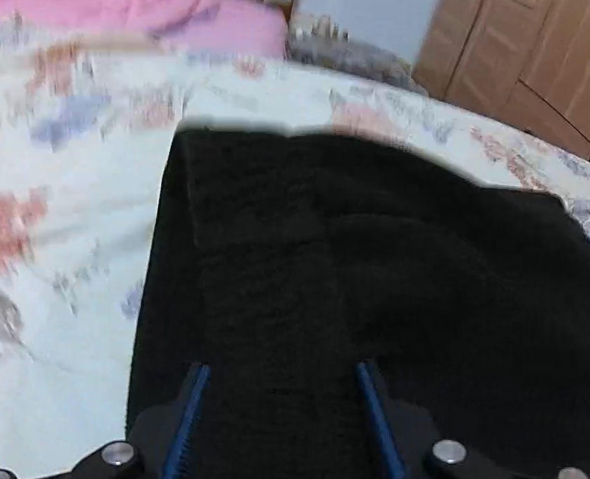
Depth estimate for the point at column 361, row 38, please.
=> 173.8 cm
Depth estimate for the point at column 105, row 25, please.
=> 74.7 cm
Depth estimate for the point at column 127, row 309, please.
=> 19.4 cm
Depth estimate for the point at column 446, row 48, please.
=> 149.8 cm
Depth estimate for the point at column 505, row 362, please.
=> 16.4 cm
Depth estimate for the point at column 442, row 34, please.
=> 154.9 cm
